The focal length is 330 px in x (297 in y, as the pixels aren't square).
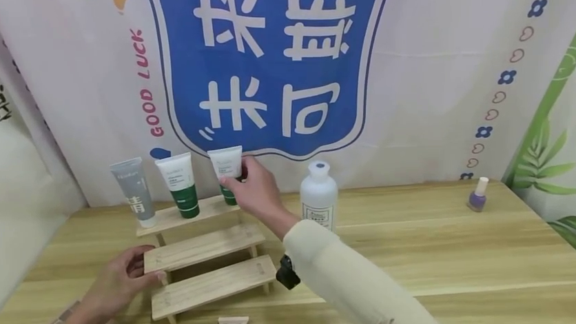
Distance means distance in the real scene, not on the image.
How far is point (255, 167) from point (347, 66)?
0.279 metres

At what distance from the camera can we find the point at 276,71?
562 mm

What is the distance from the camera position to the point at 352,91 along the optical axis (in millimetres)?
653

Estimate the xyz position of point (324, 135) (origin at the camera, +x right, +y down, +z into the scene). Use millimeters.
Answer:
(76, -61, 690)

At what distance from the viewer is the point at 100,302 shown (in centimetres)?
45.1

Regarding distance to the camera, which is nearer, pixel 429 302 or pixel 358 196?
pixel 429 302

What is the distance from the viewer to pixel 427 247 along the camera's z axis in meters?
0.636

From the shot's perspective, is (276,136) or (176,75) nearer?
(176,75)

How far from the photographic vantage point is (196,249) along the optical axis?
0.550 m

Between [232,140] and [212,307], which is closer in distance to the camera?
[212,307]

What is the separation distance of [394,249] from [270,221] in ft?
0.979

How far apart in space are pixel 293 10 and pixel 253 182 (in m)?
0.296

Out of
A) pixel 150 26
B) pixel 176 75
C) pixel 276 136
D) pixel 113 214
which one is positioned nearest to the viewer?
pixel 150 26

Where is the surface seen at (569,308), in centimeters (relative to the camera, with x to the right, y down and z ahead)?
(41.8, 24.1, 52.8)

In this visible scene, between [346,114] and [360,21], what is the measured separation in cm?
20.0

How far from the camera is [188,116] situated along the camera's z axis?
2.073 ft

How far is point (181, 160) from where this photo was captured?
0.509 metres

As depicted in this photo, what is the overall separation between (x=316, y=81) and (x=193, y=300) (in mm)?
451

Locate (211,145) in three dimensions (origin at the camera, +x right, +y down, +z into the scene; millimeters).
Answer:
(-156, -38, 664)

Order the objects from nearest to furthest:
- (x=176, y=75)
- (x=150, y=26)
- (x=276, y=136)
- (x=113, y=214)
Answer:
(x=150, y=26) → (x=176, y=75) → (x=276, y=136) → (x=113, y=214)

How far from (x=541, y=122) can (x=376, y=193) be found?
1.217 ft

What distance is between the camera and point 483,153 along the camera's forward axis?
0.770 m

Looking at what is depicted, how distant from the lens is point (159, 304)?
0.515m
